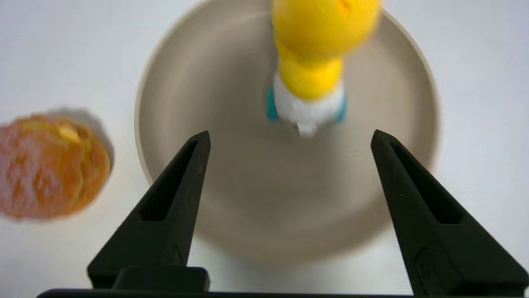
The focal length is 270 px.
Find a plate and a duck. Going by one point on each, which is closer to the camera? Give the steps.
Plate: at (231, 198), depth ≈ 20.9 cm
Duck: at (314, 70), depth ≈ 14.8 cm
Comparison: 14.8 < 20.9
Closer: duck
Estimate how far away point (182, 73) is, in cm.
22.7
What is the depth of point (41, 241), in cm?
20.8
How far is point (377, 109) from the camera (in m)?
0.225
